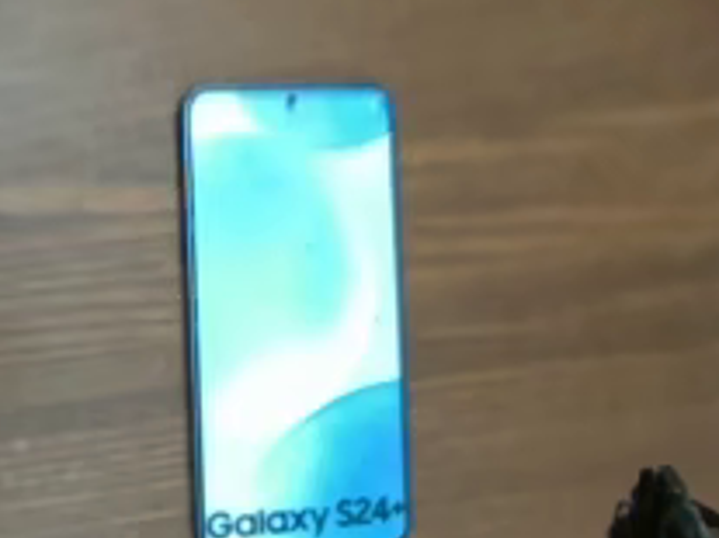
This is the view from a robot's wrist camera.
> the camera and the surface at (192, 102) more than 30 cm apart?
Yes.
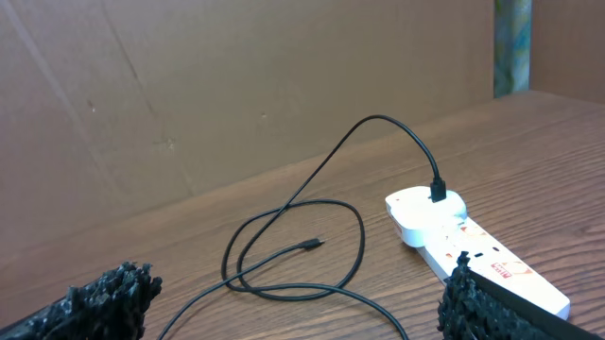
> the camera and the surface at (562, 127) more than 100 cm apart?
No.
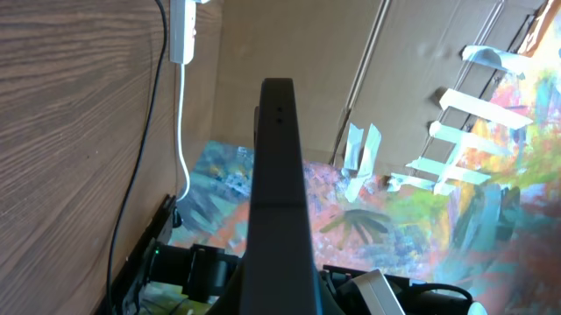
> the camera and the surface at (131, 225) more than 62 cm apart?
No.
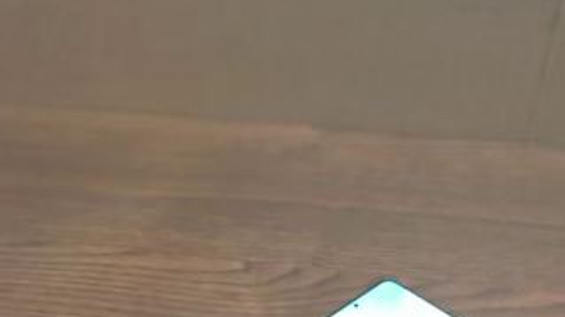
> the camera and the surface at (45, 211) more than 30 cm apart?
Yes.
